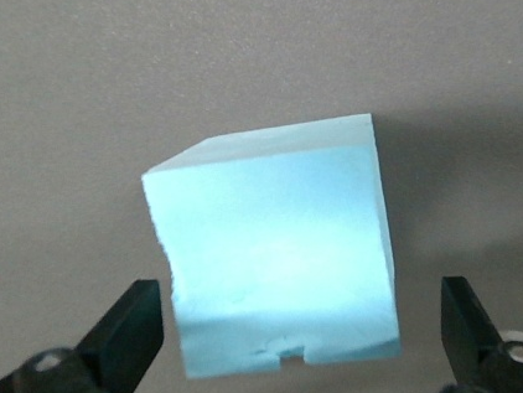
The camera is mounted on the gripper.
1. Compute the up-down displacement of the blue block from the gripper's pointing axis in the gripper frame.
4.4 cm up
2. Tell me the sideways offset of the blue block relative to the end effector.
0.5 cm to the left
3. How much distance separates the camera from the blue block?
11.8 cm
